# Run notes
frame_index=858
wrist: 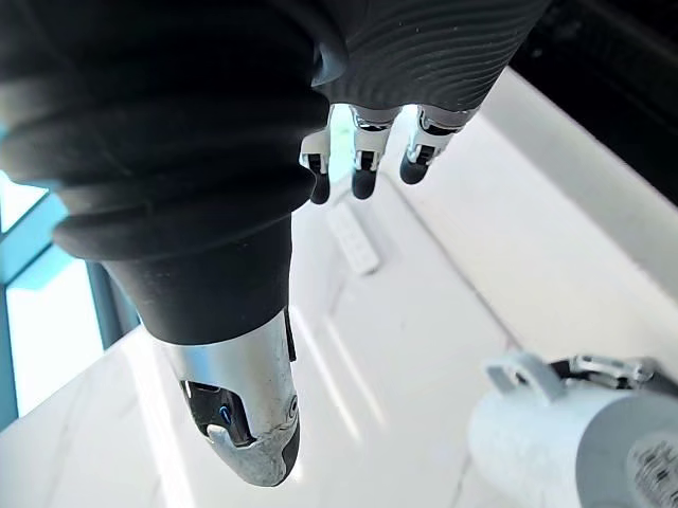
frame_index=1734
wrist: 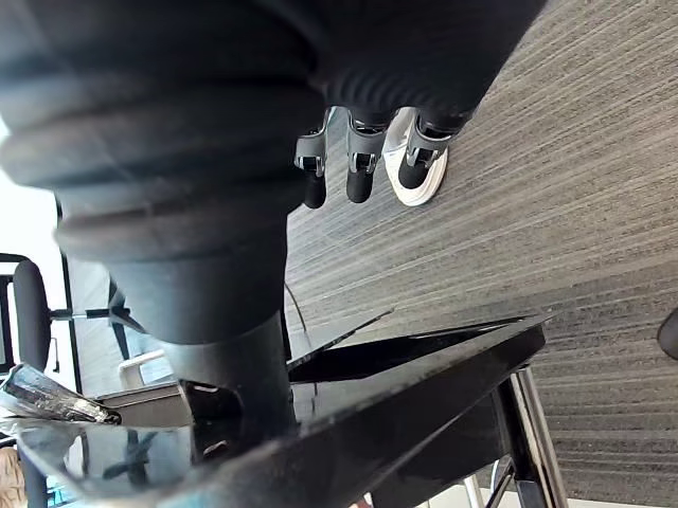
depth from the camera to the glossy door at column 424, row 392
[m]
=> 0.080 m
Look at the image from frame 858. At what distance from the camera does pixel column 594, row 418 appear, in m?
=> 0.129 m
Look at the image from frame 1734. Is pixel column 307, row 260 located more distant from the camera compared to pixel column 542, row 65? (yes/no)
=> yes
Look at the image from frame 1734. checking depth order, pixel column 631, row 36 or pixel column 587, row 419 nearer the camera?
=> pixel column 631, row 36
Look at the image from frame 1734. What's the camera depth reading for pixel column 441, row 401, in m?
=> 0.085 m
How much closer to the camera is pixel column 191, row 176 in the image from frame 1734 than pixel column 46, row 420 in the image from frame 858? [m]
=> 0.905 m
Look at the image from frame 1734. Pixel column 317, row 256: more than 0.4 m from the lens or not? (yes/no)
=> yes
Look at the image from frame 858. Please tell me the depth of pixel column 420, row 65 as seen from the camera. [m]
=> 0.076 m
